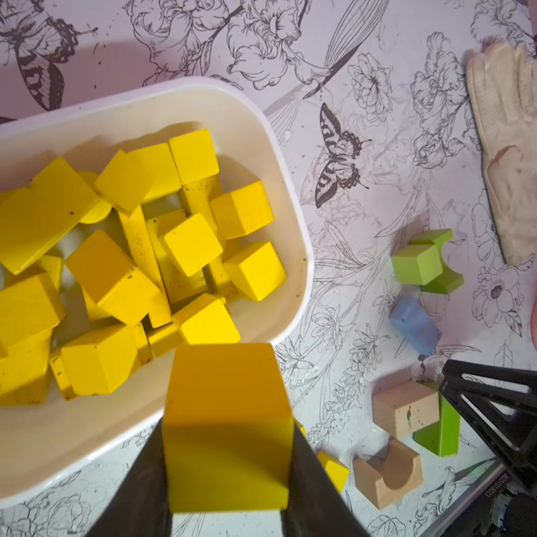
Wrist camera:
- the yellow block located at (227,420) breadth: 1.2 inches.
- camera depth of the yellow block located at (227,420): 2.8 inches.
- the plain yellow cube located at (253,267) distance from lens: 8.3 inches.
